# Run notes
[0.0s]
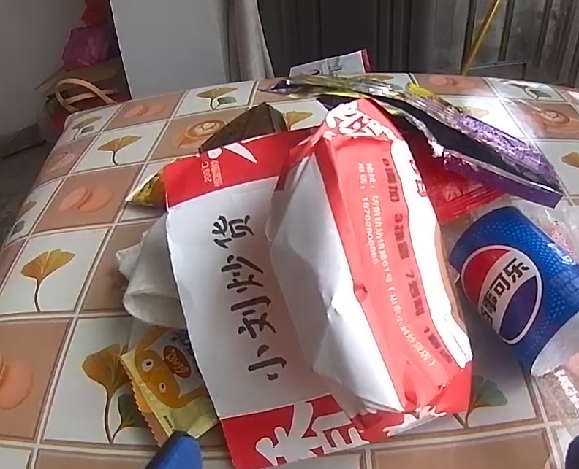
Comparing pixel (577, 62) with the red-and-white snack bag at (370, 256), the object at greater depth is pixel (577, 62).
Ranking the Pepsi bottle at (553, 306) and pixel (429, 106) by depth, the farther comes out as pixel (429, 106).
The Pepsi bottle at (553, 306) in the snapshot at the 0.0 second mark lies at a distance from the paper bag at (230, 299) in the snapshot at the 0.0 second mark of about 15.5 cm.
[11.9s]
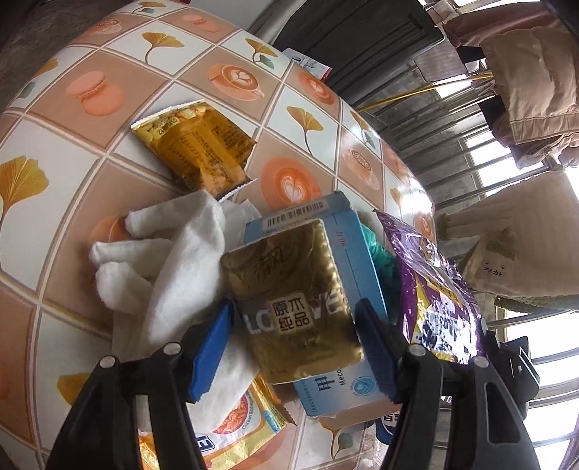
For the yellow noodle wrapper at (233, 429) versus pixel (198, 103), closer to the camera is the yellow noodle wrapper at (233, 429).
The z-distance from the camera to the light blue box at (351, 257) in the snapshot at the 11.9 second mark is 13.4 cm.
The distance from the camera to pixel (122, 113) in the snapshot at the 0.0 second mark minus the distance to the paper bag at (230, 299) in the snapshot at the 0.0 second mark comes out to 36.2 cm.
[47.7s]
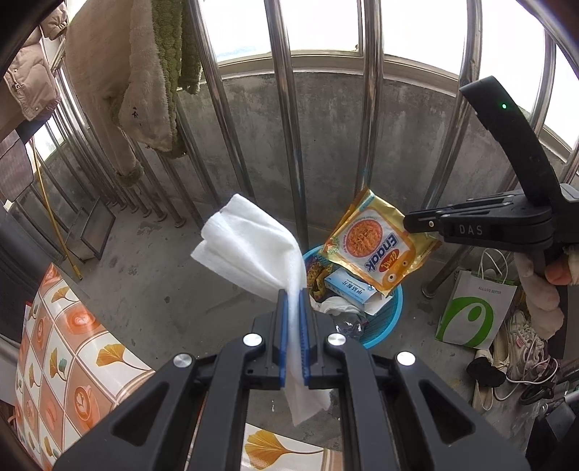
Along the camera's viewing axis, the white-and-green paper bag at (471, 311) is 45.4 cm out.
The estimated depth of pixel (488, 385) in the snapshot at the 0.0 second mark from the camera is 21.7 cm.
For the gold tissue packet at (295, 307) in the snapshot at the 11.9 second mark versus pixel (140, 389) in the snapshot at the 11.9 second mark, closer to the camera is pixel (140, 389) in the snapshot at the 11.9 second mark.
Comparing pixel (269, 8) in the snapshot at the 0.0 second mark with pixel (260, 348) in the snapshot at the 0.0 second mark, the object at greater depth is pixel (269, 8) in the snapshot at the 0.0 second mark.
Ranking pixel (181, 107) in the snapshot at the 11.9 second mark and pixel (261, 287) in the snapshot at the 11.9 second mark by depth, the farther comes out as pixel (181, 107) in the snapshot at the 11.9 second mark.
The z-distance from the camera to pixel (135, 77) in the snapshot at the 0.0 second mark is 118.5 cm.
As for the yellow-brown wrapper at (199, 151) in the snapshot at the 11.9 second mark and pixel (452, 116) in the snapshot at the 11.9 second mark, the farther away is pixel (452, 116) in the snapshot at the 11.9 second mark.
